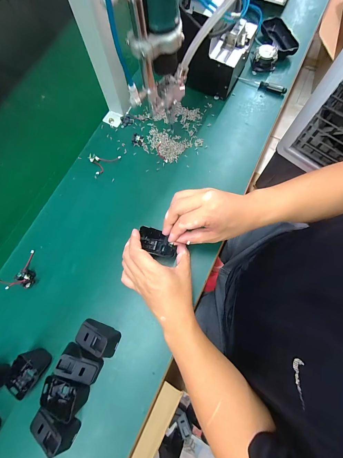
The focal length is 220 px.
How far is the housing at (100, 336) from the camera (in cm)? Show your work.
Edges: (77, 331), (116, 348)
Real span ≈ 6.9 cm
Apparent span = √((116 − 77)² + (348 − 331)²) = 43 px
Depth = focal length × real span / apparent span = 220 × 6.9 / 43 = 35.3 cm
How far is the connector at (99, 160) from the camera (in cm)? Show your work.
Edges: (88, 156), (121, 158)
Real span ≈ 6.8 cm
Apparent span = √((121 − 88)² + (158 − 156)²) = 33 px
Depth = focal length × real span / apparent span = 220 × 6.8 / 33 = 45.3 cm
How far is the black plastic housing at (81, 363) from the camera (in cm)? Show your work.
Edges: (60, 356), (98, 375)
Real span ≈ 6.8 cm
Apparent span = √((98 − 60)² + (375 − 356)²) = 42 px
Depth = focal length × real span / apparent span = 220 × 6.8 / 42 = 35.6 cm
